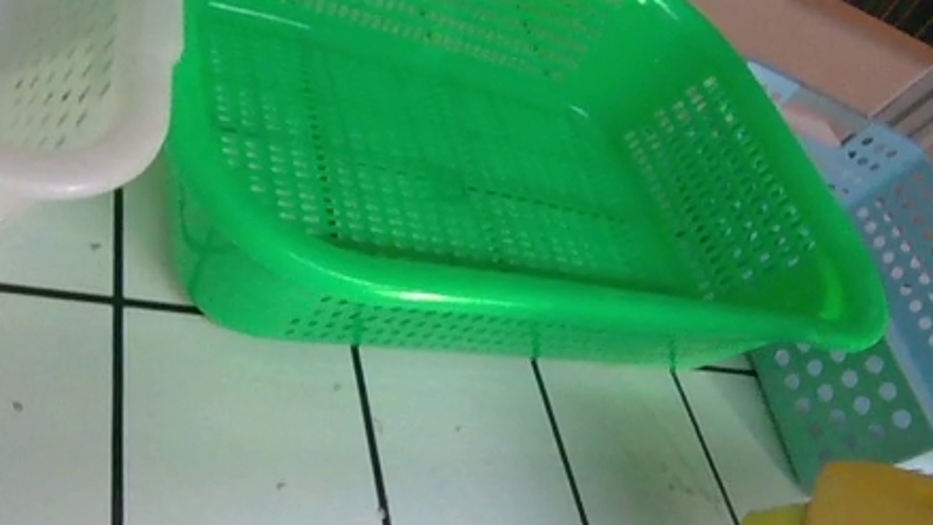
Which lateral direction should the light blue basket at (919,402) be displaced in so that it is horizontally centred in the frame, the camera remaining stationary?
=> left
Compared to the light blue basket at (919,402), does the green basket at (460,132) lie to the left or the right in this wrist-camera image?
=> left
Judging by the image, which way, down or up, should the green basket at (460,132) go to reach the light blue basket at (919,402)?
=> down
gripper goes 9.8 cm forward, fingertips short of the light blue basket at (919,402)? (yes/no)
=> yes
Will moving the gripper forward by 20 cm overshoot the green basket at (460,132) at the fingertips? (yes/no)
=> no
